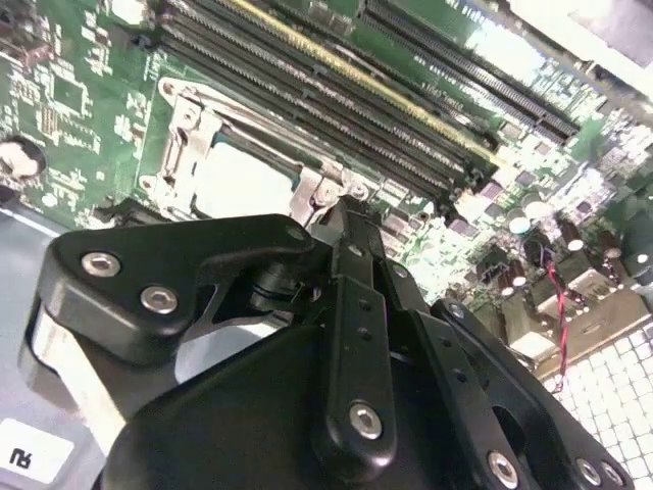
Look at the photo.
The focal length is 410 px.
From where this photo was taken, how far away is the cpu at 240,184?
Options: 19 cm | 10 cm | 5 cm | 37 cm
19 cm
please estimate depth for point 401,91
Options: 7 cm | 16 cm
16 cm
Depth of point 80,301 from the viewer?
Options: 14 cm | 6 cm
6 cm
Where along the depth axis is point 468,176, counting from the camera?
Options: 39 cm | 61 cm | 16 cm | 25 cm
16 cm
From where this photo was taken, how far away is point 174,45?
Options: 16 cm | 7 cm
16 cm
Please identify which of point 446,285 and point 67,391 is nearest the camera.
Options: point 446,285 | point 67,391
point 67,391
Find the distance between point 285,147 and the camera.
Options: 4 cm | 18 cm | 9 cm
18 cm
